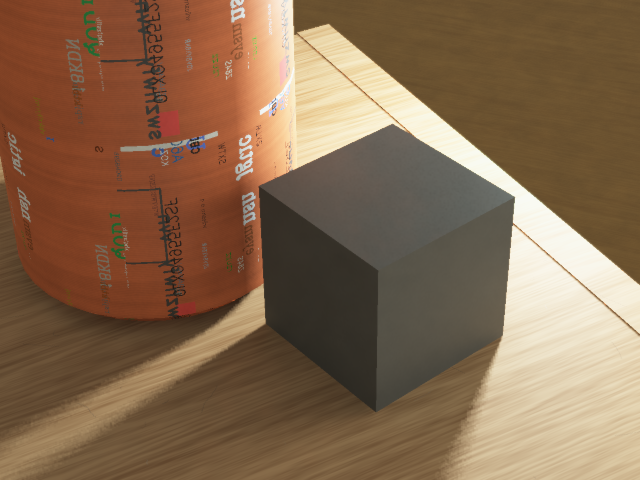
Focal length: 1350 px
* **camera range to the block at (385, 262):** 342 mm.
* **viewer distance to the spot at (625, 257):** 2857 mm.
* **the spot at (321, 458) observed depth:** 356 mm.
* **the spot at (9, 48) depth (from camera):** 352 mm.
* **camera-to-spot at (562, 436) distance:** 361 mm.
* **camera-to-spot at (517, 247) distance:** 428 mm.
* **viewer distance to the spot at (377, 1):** 3821 mm.
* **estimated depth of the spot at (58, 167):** 367 mm.
